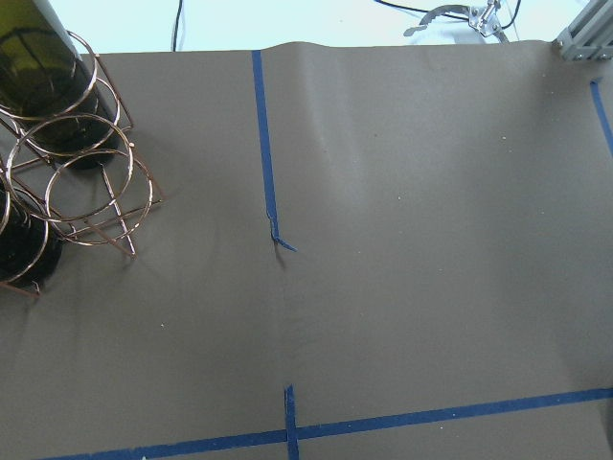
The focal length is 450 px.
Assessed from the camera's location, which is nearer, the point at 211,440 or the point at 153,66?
the point at 211,440

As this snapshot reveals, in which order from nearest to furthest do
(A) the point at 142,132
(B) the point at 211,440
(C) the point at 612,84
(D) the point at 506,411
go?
1. (B) the point at 211,440
2. (D) the point at 506,411
3. (A) the point at 142,132
4. (C) the point at 612,84

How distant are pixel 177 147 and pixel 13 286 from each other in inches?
7.72

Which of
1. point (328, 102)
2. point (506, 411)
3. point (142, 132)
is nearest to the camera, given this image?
point (506, 411)

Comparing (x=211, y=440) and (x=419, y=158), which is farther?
(x=419, y=158)

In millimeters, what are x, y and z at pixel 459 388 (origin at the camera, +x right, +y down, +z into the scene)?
(140, 144, 411)

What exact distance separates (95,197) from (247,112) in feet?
0.581

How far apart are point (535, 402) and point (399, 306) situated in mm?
152

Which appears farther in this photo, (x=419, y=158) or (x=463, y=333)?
(x=419, y=158)

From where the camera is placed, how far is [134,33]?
591 millimetres

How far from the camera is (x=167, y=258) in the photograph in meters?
0.422

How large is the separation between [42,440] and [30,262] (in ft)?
0.486

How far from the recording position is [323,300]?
1.392 feet

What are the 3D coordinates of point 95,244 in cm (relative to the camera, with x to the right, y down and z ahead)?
(-19.9, 1.1, 42.0)

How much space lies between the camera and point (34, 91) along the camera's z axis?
12.76 inches

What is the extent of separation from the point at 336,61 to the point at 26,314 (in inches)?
16.05

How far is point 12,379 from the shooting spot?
378 mm

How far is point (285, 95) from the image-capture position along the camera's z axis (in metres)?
0.491

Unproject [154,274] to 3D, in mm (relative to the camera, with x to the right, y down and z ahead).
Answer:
(-142, 39, 416)

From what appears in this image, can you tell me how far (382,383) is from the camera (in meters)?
0.406

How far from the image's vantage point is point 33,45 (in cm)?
29.6

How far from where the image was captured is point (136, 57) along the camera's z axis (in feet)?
1.600

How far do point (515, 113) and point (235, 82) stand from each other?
0.321m
